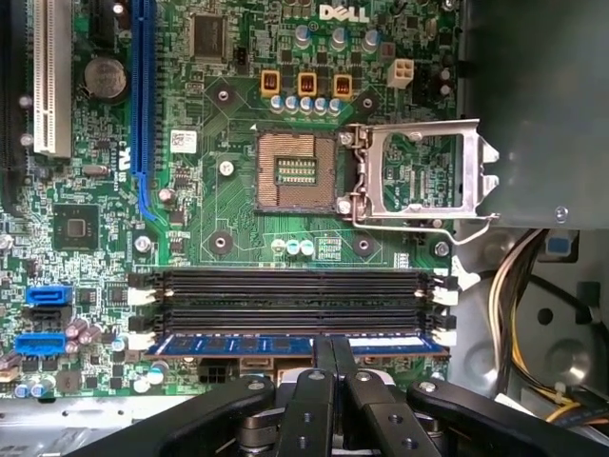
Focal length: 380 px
Question: Where along the depth axis is the long blue-black ram stick at column 238, row 343, counting from the camera?
Options: 17.8 cm | 32.9 cm
Answer: 17.8 cm

Question: Where along the depth axis is pixel column 314, row 255, counting from the camera?
Options: 19.9 cm | 42.5 cm
Answer: 19.9 cm

Question: What's the length of the vector from pixel column 384, row 20 to the long blue-black ram stick at column 238, row 343?
Options: 18.2 cm | 10.8 cm
Answer: 18.2 cm

Question: Quick check: how far is pixel column 269, row 288 from pixel column 393, row 188?
Options: 17.7 cm | 8.4 cm
Answer: 8.4 cm

Question: Let me check the distance from pixel column 314, row 255 to pixel column 293, row 254. (in cm)
Answer: 1.1 cm.

